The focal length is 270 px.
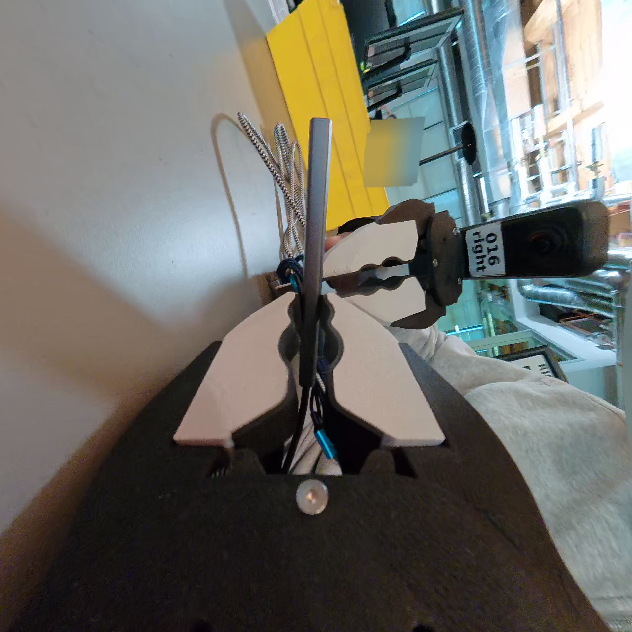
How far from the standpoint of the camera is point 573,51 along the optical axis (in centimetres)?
309.3

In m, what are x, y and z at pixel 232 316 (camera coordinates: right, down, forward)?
(-0.043, 0.000, 0.138)

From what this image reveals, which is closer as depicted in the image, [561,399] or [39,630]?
[39,630]

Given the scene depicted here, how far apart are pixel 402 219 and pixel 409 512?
16.7cm

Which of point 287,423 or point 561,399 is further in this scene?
point 561,399

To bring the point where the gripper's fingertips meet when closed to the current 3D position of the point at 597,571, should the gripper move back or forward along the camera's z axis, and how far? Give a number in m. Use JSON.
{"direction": "forward", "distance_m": 0.068}

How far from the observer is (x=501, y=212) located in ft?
14.769

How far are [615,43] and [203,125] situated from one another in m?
3.230

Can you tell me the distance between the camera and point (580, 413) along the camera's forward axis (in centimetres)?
31.3

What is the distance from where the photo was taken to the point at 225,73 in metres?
0.202

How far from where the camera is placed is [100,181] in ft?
0.285

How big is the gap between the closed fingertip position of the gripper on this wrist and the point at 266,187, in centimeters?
13.6

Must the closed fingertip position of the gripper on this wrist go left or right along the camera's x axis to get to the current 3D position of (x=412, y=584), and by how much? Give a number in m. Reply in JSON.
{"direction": "right", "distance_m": 0.016}

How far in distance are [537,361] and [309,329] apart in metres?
0.952

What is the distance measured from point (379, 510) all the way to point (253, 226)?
0.180 m

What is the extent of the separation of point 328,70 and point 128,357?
16.97 inches

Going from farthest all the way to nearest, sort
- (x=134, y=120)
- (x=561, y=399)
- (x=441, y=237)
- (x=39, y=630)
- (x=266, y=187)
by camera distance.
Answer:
(x=561, y=399), (x=266, y=187), (x=441, y=237), (x=134, y=120), (x=39, y=630)

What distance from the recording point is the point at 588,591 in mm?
204

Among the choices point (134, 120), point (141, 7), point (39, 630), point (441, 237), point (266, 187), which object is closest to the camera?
point (39, 630)

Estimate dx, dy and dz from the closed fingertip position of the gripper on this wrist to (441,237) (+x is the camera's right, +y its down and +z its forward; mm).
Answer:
(97, -50, 58)

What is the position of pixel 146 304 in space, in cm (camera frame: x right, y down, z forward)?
(-5.9, -0.4, 9.2)

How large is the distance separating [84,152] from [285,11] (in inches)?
31.25

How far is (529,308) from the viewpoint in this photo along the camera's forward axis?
3.894 metres

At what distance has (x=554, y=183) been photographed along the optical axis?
12.260ft

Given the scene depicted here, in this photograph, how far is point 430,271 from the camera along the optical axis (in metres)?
0.197

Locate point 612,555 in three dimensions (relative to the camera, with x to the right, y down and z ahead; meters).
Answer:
(0.245, 0.197, 0.219)

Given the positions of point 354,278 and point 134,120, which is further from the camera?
point 354,278
